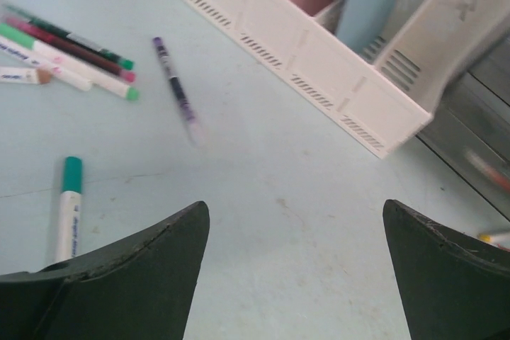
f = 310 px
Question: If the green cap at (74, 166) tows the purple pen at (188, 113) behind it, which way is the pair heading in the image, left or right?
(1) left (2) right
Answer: 1

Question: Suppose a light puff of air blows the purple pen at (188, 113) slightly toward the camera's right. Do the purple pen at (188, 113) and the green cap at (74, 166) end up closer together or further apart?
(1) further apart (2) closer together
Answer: 1

